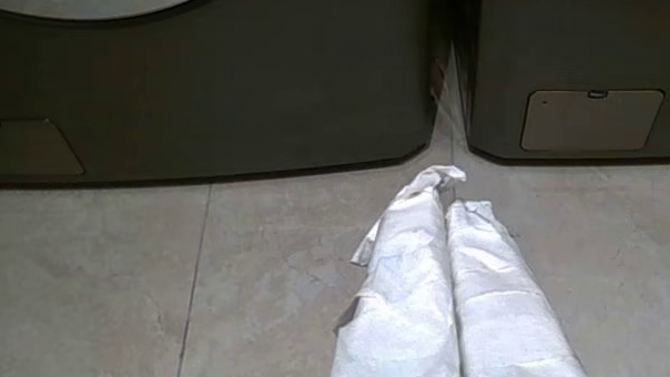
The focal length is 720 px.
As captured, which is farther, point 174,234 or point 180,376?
point 174,234

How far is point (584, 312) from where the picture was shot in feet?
2.803

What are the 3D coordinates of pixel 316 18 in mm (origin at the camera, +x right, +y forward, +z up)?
(-19, 800, 183)

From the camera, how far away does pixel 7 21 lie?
79.8 cm

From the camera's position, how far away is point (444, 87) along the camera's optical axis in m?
1.075

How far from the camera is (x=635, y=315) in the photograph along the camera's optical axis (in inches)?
33.27

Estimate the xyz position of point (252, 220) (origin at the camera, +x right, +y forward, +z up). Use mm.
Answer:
(-112, 992, -45)

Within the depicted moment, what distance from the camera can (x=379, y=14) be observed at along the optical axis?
0.804m

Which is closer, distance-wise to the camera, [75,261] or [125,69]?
[125,69]

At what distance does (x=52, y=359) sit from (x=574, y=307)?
64.8cm

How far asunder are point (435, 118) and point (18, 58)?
0.546 metres

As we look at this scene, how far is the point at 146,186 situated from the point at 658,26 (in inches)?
27.49

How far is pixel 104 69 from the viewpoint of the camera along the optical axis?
0.853 m

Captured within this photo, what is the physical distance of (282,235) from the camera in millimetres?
972

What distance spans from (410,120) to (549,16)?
237mm

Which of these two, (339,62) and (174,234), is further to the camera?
(174,234)

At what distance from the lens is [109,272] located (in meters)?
0.966

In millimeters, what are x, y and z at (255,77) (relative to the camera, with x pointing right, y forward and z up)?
(-92, 869, 130)

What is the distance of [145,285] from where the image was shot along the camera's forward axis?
947mm

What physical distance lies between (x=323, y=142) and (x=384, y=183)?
0.108 meters

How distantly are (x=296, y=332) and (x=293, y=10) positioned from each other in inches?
14.91
